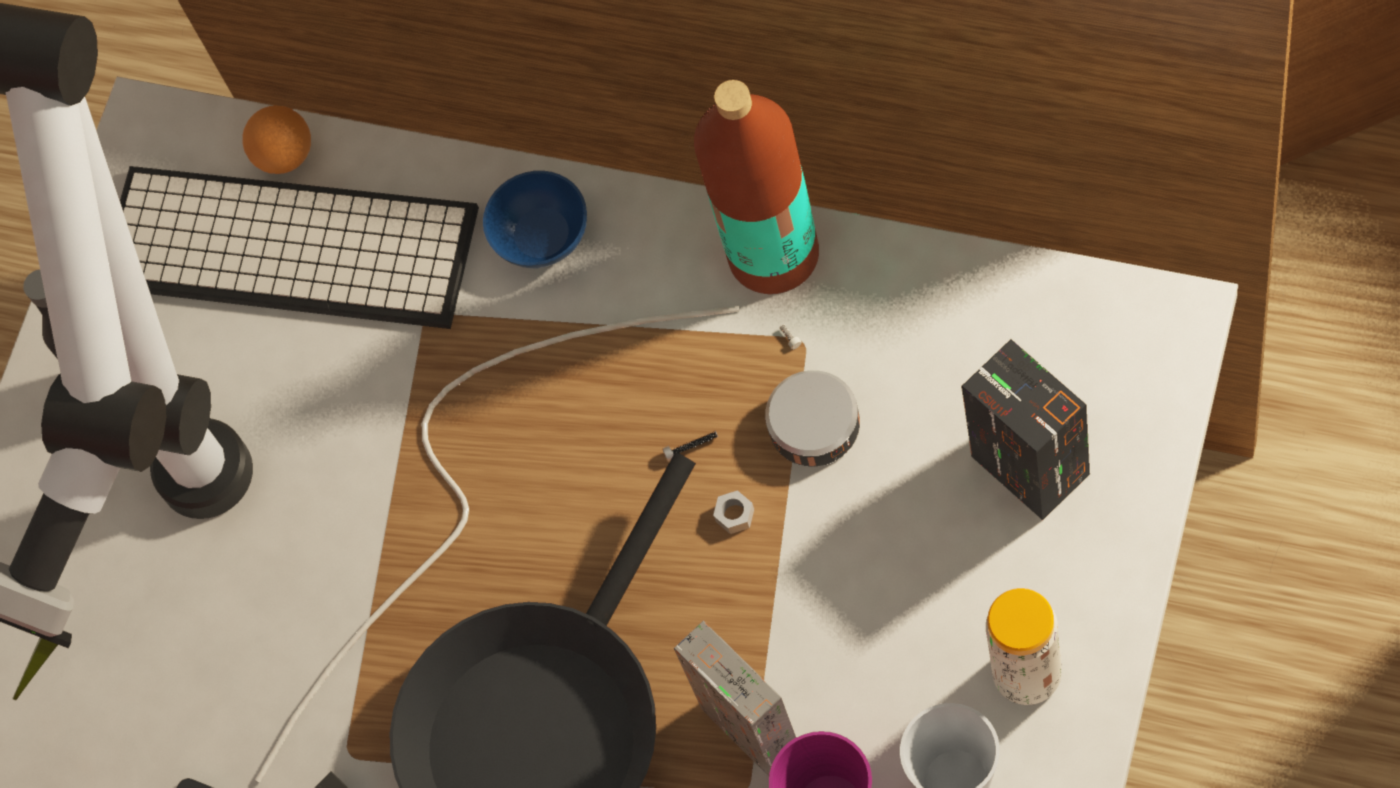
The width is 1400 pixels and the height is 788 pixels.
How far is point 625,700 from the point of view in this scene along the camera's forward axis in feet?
8.94

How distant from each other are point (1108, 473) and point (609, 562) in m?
0.46

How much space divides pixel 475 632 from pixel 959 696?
43.9cm

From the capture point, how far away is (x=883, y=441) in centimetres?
279.5

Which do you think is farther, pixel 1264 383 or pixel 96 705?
pixel 1264 383

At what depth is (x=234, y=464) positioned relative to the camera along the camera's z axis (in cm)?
283.7

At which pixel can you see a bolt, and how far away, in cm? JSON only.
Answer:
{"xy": [688, 445], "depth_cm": 280.8}

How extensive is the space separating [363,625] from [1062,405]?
0.68 m

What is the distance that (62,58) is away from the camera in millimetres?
2333

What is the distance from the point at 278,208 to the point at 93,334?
58.3 cm

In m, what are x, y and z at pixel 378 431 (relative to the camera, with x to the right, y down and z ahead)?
(-0.304, 0.035, 2.869)

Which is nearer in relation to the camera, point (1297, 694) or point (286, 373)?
point (286, 373)

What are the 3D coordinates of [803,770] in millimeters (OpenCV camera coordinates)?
(90, 328, 2650)

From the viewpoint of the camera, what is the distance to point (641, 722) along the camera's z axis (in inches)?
106.17

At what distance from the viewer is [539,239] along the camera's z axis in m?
2.92

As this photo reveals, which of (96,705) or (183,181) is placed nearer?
(96,705)

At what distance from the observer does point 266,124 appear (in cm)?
293.9

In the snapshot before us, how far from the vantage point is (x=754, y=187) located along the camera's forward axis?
266.7cm
